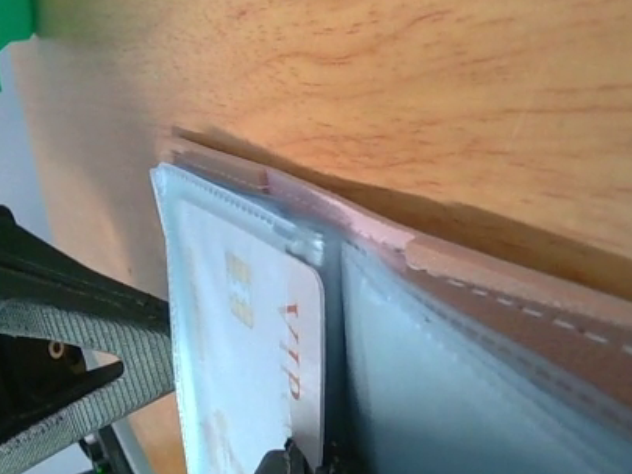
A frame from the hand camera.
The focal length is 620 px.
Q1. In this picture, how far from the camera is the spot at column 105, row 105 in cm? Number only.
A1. 21.2

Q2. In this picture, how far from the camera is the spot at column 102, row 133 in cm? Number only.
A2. 23.1

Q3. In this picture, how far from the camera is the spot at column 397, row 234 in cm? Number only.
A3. 7.3

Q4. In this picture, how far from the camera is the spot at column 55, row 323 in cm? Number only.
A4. 13.7

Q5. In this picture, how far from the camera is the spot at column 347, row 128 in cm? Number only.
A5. 8.0

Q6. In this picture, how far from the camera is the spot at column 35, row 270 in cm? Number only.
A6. 15.1

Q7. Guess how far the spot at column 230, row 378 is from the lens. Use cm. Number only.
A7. 12.4

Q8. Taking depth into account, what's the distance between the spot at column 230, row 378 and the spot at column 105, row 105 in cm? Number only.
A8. 12.8

